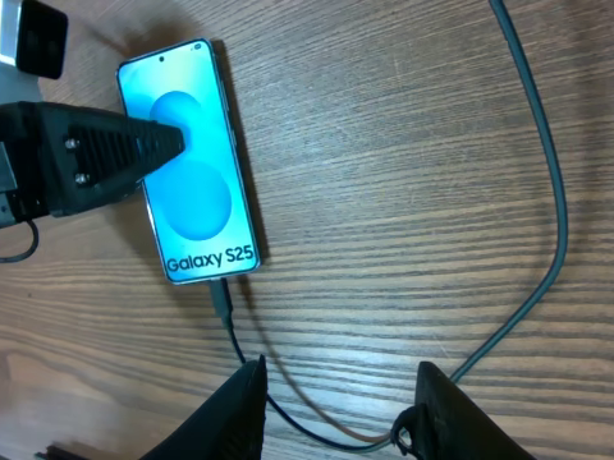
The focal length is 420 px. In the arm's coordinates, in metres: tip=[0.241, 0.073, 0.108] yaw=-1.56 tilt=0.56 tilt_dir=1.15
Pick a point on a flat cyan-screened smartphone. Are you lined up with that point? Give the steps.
Flat cyan-screened smartphone: pixel (197, 205)
Spot straight below the gripper: (466, 258)
Gap right in the picture ≈ -0.167 m
Gap up in the picture ≈ 0.015 m
Picture right, in the arm's axes = (cos(yaw), sin(yaw)) = (cos(-1.56), sin(-1.56)) = (0.011, -1.000)
Picture up, in the arm's axes = (-sin(yaw), cos(yaw)) = (1.000, 0.011)
Move = gap right × picture right + gap up × picture up = -0.167 × (0.011, -1.000) + 0.015 × (1.000, 0.011) = (0.013, 0.167) m
Target = tip + move = (0.241, 0.073) + (0.013, 0.167) = (0.254, 0.240) m
Length of the move = √(0.013² + 0.167²) = 0.168 m
Lined up (within 0.02 m)? 0.168 ≥ 0.02, so no
